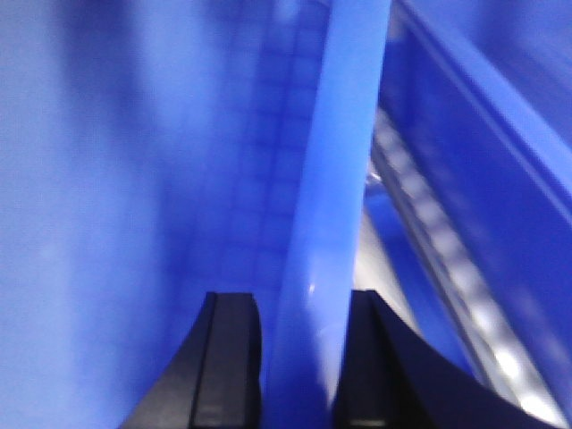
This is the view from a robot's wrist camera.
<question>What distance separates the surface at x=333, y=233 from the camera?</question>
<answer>approximately 0.121 m</answer>
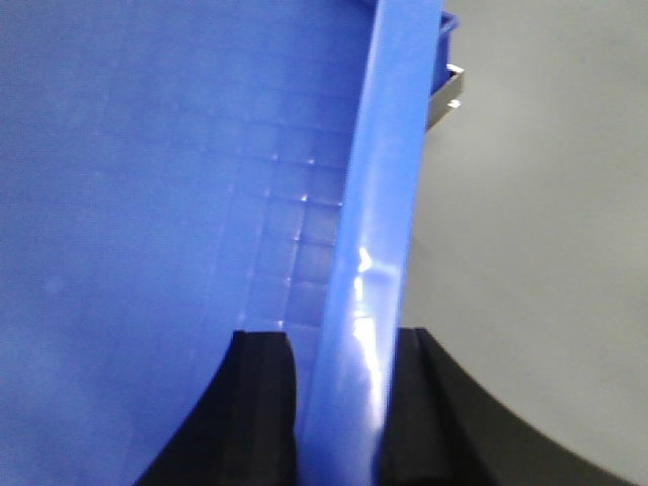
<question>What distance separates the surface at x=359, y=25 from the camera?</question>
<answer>approximately 0.299 m</answer>
